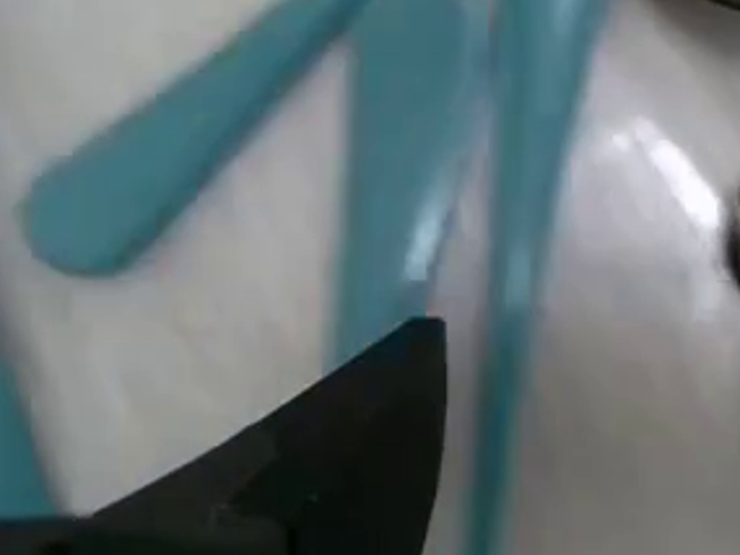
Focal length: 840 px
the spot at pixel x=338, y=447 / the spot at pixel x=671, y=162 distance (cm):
6.9
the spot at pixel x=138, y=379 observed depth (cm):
13.1
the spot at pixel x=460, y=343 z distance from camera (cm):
12.0
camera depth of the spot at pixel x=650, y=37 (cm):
11.8
